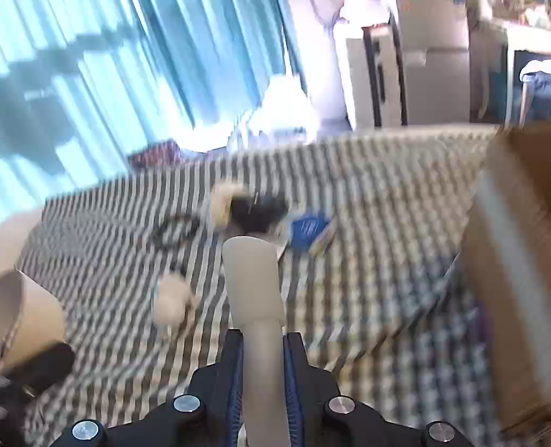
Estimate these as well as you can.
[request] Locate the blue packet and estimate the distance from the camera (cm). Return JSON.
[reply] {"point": [309, 228], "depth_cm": 39}
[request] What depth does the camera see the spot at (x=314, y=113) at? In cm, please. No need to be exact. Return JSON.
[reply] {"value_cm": 208}
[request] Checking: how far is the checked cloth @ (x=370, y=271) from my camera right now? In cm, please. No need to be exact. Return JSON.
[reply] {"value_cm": 35}
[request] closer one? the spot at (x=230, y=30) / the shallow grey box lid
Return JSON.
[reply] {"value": null}
